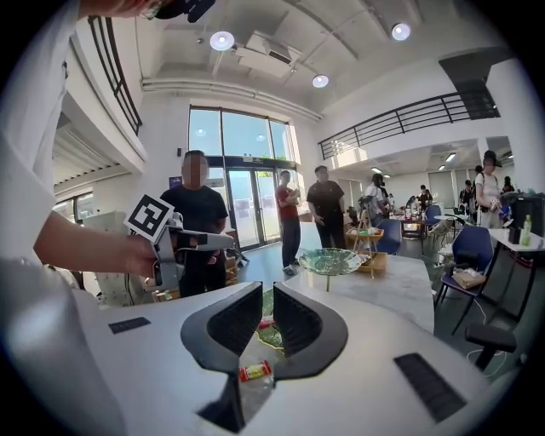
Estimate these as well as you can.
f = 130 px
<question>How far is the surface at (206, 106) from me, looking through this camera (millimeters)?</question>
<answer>The camera is 2684 mm from the surface at (206, 106).</answer>
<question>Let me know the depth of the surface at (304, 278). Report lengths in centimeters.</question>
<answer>It's about 69.2 cm away.</answer>
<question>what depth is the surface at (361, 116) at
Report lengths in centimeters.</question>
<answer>About 294.7 cm.</answer>
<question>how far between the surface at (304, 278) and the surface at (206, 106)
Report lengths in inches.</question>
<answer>Around 175.6 in.</answer>
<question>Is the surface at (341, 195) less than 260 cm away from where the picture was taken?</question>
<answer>yes</answer>
